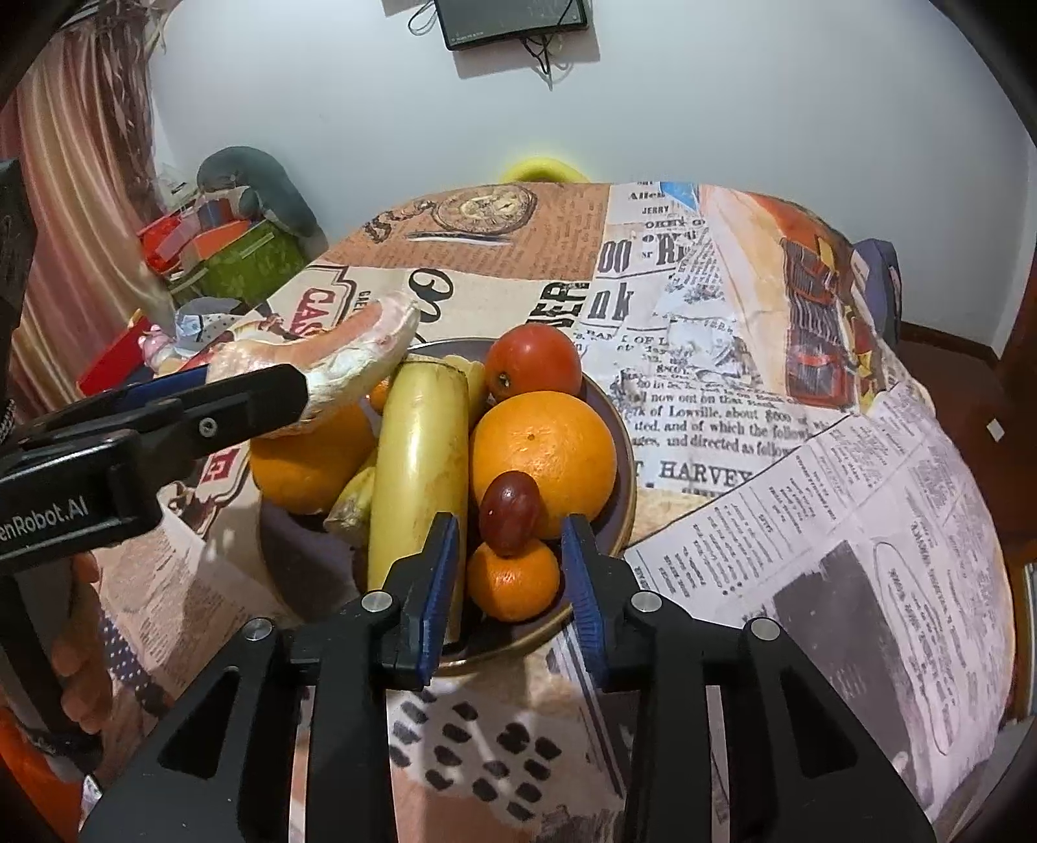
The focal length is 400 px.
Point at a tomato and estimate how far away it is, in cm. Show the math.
Position in the image: (533, 364)
Endpoints: (483, 365), (579, 356)
Size in pixels = sqrt((579 - 483)^2 + (365 - 356)^2) = 96 px
Real size: about 4.7 cm
Depth = focal length * real size / size in pixels = 400 * 4.7 / 96 = 19.6 cm
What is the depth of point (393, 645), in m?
0.07
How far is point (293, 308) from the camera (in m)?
0.37
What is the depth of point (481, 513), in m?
0.14
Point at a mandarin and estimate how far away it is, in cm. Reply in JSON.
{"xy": [512, 581], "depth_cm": 13.3}
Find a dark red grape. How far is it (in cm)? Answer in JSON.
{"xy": [511, 513], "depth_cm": 12.9}
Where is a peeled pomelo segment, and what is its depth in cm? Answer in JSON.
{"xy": [350, 364], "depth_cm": 13.9}
